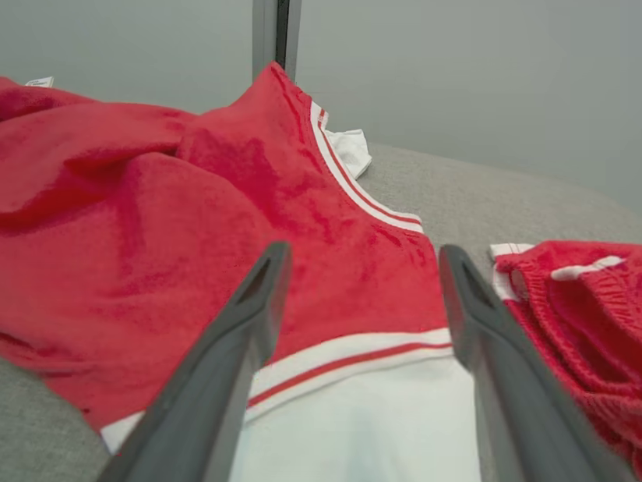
Depth comparison of the point at (357, 214) and the point at (12, 17): the farther is the point at (12, 17).
Depth comparison of the point at (195, 240) and the point at (622, 349): the farther is the point at (195, 240).
Depth comparison of the point at (641, 104) and the point at (391, 442): the farther is the point at (641, 104).
In this image, the depth of the point at (111, 132) is roughly 23.4 centimeters.
The direct distance between the point at (357, 214) and the point at (391, 442) works out to 13.1 centimeters.
